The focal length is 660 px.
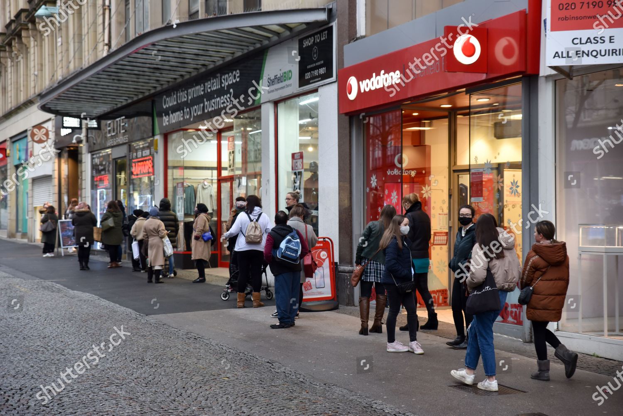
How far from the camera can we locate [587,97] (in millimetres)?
8086

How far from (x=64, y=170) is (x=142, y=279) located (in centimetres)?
1575

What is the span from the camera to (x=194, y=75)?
17266mm

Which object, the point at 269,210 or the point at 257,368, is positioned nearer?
the point at 257,368

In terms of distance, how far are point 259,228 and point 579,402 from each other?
604 cm

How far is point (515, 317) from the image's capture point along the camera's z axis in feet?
28.3

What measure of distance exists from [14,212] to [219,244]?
24.2 meters

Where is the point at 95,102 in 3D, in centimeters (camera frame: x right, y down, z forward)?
(-698, -342, 2133)

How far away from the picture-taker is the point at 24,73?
3516cm

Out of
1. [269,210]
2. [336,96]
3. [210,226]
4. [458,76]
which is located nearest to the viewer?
[458,76]

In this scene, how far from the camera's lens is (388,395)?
5.99 meters

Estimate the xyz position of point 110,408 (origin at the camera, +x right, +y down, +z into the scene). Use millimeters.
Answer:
(-1632, 1627, 5371)

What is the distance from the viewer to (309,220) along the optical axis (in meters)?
13.1

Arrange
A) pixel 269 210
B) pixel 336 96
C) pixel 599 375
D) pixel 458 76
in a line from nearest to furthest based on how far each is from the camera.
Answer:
pixel 599 375
pixel 458 76
pixel 336 96
pixel 269 210

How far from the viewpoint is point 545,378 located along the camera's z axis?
6.59 meters

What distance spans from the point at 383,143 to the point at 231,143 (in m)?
6.16

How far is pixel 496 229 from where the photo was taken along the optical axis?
634 centimetres

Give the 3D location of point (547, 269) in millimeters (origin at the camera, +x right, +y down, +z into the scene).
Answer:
(2325, 601, 6508)

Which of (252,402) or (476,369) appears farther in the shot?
(476,369)

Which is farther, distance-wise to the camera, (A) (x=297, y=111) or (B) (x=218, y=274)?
(B) (x=218, y=274)

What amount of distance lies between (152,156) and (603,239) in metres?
14.8

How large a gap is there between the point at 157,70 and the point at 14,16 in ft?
73.5

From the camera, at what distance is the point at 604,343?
760 centimetres
